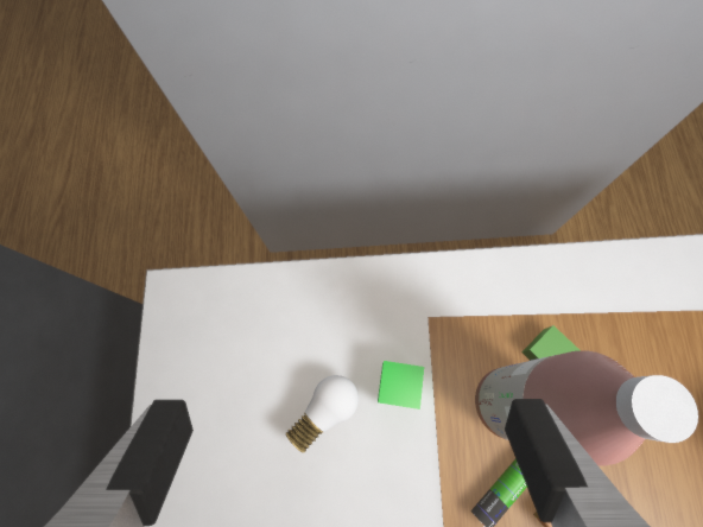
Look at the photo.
closer one? the battery at (500, 496) / the bottle at (591, 402)
=> the bottle
closer one? point (341, 103) / the block at (400, 385)
=> the block at (400, 385)
closer one? the bulb at (324, 411) / point (44, 171)
=> the bulb at (324, 411)
